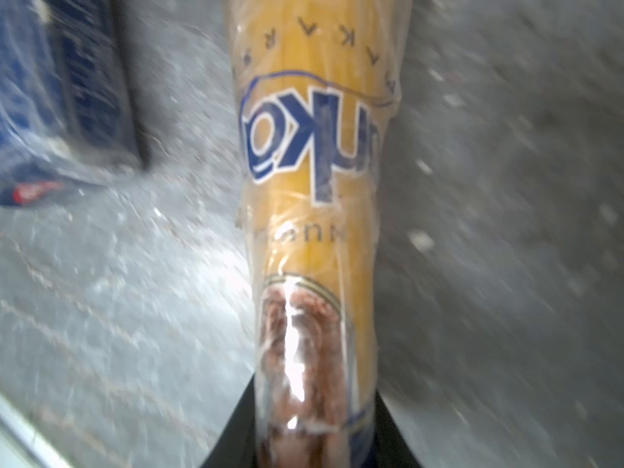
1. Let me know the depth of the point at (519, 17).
The camera is 0.097 m from the point at (519, 17).
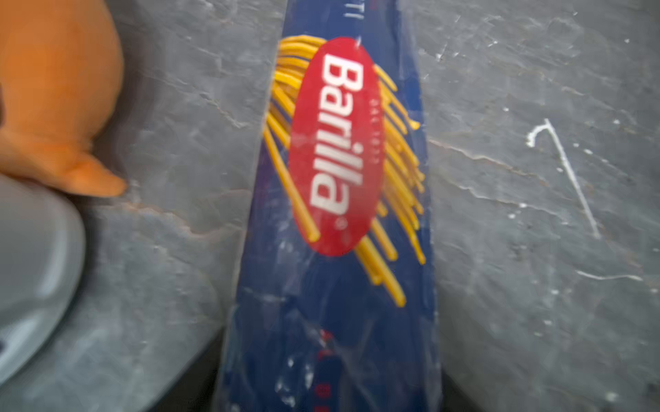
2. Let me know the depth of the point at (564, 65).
The camera is 0.159 m from the point at (564, 65).
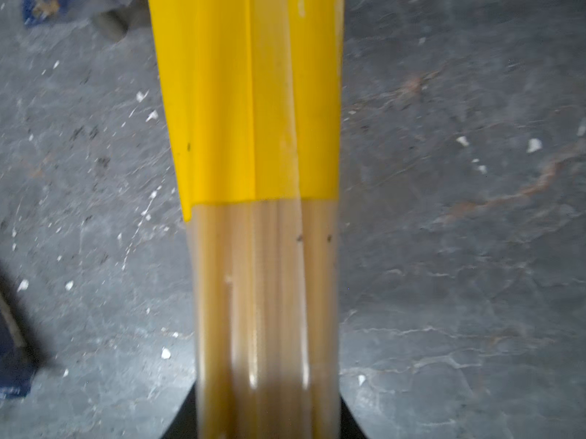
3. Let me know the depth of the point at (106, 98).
The camera is 0.226 m from the point at (106, 98).
